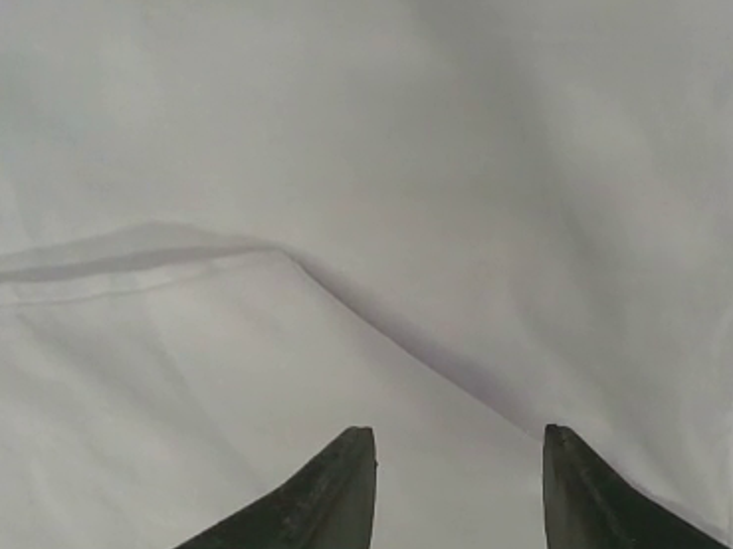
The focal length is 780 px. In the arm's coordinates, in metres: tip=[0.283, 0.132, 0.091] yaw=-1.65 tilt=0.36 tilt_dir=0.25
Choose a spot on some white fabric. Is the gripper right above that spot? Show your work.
White fabric: at (593, 137)
Spot straight below the gripper: (493, 277)
Offset right in the picture ≈ 0.024 m
Offset up in the picture ≈ 0.038 m
Picture right, in the arm's axes = (cos(yaw), sin(yaw)) = (cos(-1.65), sin(-1.65)) = (-0.079, -0.997)
Picture up, in the arm's axes = (-sin(yaw), cos(yaw)) = (0.997, -0.079)
Move = offset right × picture right + offset up × picture up = 0.024 × (-0.079, -0.997) + 0.038 × (0.997, -0.079) = (0.036, -0.027) m
Goal = tip + move = (0.283, 0.132) + (0.036, -0.027) = (0.319, 0.105) m
Distance to move = √(0.036² + (-0.027)²) = 0.045 m
Lined up (within 0.02 m)? 0.045 ≥ 0.02, so no
